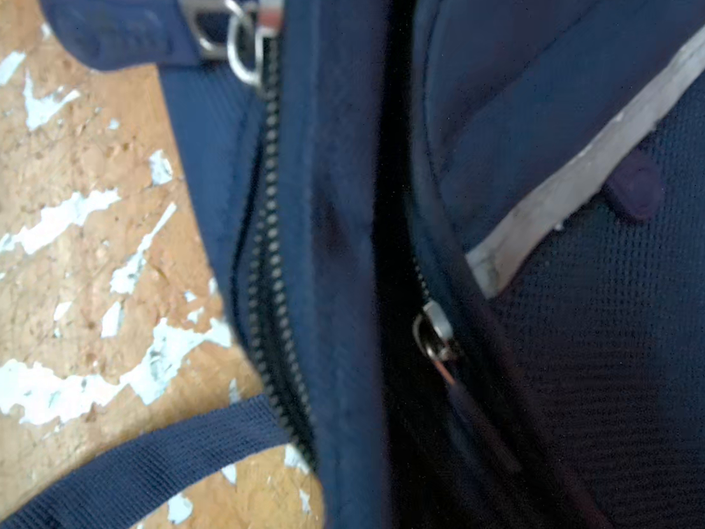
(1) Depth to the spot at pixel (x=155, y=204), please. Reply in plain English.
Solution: Close to 5.3 inches.
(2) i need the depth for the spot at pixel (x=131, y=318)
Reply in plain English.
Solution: Close to 5.3 inches.
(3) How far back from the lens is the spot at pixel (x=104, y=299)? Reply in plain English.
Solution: Somewhere near 5.2 inches.
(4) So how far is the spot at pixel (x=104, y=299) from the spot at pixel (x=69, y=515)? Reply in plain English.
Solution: Somewhere around 2.2 inches.
